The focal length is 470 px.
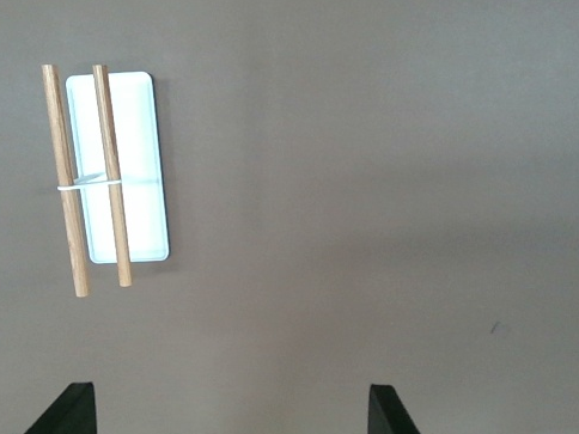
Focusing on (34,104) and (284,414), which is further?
(284,414)

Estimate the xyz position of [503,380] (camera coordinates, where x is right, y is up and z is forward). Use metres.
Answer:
(0.307, -0.237, 0.675)

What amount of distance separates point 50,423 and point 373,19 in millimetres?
568

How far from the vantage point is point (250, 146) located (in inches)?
23.38

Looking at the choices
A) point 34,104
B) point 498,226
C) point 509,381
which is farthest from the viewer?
point 509,381

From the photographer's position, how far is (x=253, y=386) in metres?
0.66

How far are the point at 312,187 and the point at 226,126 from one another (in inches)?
5.31

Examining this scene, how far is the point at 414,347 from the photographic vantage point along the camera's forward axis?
2.157 feet

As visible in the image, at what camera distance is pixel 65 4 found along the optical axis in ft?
1.81

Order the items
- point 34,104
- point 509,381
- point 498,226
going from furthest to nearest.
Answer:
point 509,381 > point 498,226 > point 34,104

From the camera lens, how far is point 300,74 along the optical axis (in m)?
0.58

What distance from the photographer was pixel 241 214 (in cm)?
60.9

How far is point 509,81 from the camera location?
0.60m

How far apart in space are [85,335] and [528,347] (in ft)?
2.05

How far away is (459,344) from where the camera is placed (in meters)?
0.66

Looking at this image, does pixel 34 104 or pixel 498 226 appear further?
pixel 498 226

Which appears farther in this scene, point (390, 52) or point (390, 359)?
point (390, 359)

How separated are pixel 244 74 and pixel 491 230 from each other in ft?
1.25

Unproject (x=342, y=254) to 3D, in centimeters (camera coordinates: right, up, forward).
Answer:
(7.0, -5.0, 62.7)

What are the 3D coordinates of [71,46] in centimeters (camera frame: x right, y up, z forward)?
(-26.8, 21.0, 56.0)

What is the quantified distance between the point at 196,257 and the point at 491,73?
1.445ft

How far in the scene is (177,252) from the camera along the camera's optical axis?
613mm

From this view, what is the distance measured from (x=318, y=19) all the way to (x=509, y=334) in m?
0.50
